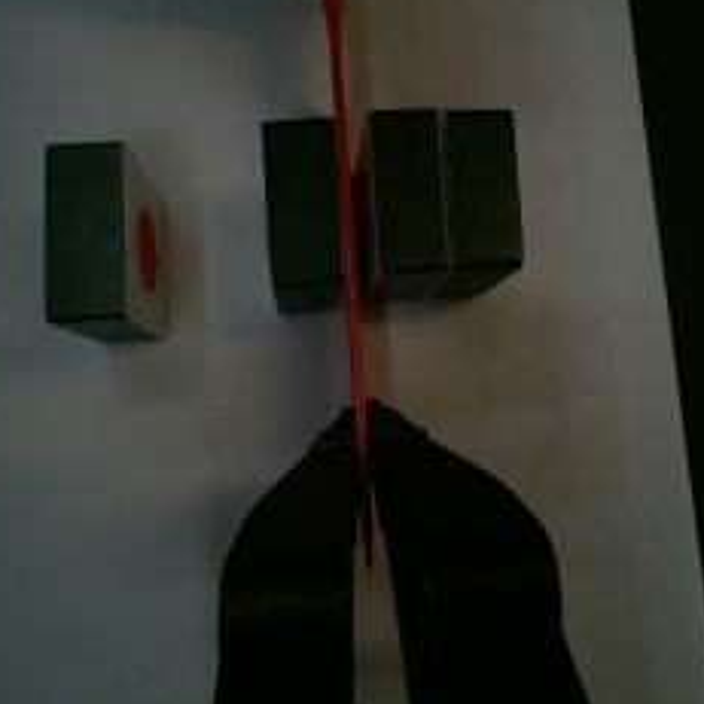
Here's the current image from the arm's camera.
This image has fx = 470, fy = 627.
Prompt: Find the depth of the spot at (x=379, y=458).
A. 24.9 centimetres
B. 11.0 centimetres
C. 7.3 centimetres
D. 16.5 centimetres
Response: B. 11.0 centimetres

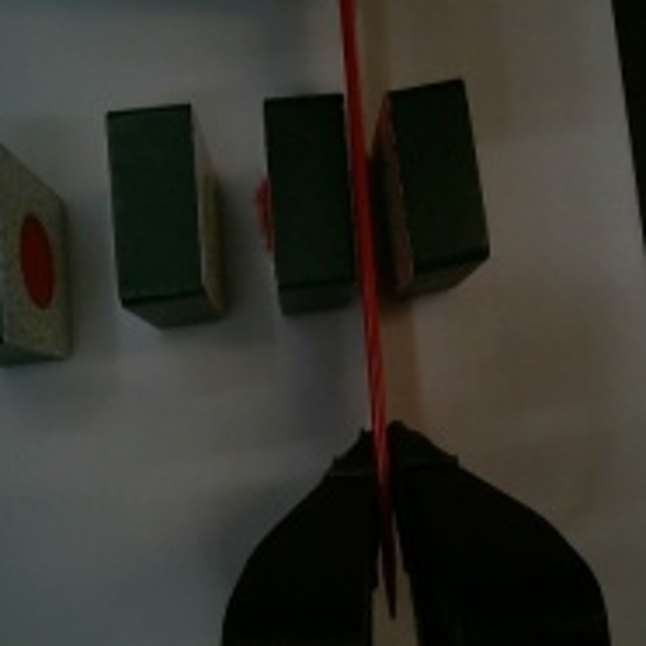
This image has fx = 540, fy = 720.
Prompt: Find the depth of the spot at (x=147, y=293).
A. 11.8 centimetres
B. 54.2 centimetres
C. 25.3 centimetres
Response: A. 11.8 centimetres

